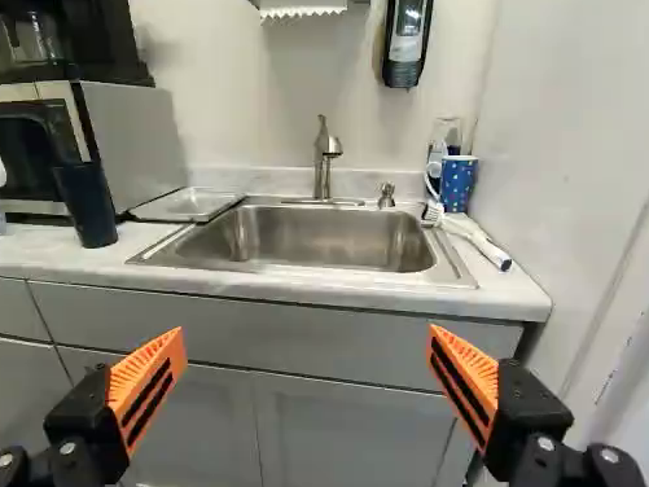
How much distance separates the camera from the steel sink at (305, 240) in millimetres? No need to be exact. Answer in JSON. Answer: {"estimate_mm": 968}
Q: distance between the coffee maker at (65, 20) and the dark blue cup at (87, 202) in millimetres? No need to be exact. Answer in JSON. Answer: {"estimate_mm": 481}
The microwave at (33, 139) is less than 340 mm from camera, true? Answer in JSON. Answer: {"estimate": false}
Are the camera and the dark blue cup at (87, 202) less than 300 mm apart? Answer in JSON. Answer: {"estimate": false}
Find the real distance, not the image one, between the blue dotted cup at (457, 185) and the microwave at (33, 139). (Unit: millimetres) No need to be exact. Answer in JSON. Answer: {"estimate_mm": 1032}
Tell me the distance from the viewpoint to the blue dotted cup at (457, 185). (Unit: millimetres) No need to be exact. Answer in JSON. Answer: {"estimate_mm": 851}
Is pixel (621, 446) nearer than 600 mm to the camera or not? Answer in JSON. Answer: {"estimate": true}
